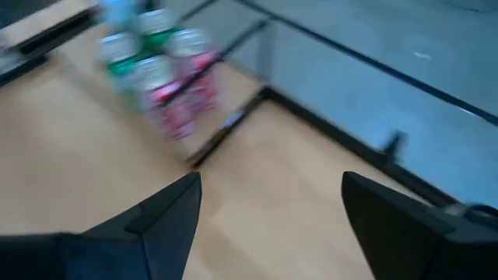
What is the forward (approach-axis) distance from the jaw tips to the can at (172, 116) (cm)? 24.5 cm
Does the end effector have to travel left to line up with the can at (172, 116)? Yes
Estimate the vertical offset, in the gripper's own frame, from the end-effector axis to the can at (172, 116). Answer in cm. Down by 3.7 cm
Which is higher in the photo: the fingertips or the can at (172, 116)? The can at (172, 116)
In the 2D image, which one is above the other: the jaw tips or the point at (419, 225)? The jaw tips
